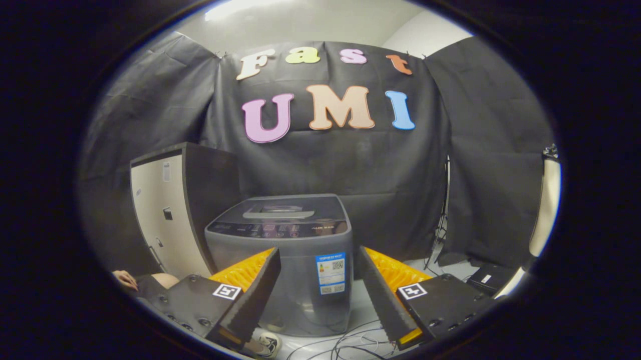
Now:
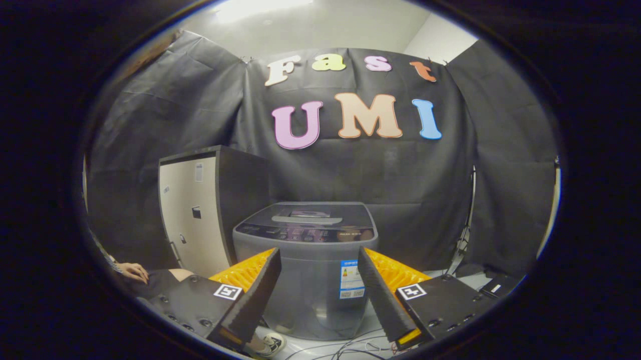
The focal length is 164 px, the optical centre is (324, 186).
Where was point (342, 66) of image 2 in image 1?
[317, 58]
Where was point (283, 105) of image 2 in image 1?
[254, 98]
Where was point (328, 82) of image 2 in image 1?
[301, 75]
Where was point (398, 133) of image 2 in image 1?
[370, 123]
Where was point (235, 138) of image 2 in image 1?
[205, 134]
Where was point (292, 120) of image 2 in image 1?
[262, 113]
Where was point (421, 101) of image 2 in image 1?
[395, 92]
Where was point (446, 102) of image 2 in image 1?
[421, 93]
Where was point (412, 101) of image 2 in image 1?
[386, 92]
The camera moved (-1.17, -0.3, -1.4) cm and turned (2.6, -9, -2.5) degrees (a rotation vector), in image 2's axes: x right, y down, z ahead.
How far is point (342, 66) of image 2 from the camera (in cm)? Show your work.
Match in image 1: (317, 58)
Lens distortion: too large to triangulate
Depth by eye ≈ 75.2 cm
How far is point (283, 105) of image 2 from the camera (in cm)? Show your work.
Match in image 1: (254, 98)
Lens distortion: too large to triangulate
Depth by eye ≈ 81.3 cm
